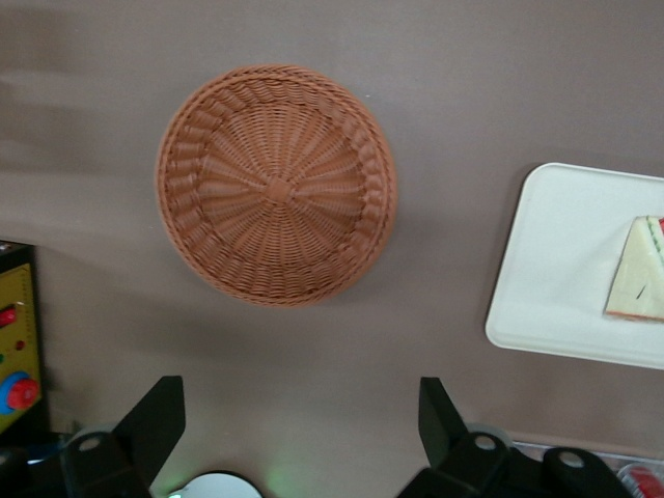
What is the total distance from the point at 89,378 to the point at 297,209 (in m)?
0.441

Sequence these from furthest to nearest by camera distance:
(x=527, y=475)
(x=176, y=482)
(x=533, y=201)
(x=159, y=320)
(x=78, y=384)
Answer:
1. (x=176, y=482)
2. (x=78, y=384)
3. (x=159, y=320)
4. (x=533, y=201)
5. (x=527, y=475)

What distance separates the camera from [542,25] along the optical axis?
0.468 m

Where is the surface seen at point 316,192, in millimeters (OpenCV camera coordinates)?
(-23, -81, 524)

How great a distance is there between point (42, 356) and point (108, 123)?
0.385 meters

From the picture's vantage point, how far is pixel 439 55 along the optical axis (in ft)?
1.582

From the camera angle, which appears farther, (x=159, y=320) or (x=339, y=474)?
(x=339, y=474)

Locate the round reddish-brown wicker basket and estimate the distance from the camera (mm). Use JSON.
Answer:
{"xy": [276, 186], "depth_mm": 526}

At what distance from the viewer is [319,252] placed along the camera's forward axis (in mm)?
547

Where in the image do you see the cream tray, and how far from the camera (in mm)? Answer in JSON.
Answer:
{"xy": [560, 259], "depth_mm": 547}

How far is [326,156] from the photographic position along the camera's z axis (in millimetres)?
508

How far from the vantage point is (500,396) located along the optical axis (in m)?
0.617

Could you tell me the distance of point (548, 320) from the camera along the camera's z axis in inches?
22.59

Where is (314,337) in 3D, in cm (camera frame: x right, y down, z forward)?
(-3.0, 12.4, 60.0)

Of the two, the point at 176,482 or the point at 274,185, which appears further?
the point at 176,482

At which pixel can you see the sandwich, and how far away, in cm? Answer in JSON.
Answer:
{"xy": [640, 282], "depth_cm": 55.1}

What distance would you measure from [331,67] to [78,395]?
2.088 ft

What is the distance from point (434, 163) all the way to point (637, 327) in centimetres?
38.1

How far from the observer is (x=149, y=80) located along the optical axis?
1.655 feet

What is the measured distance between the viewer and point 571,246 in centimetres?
54.1
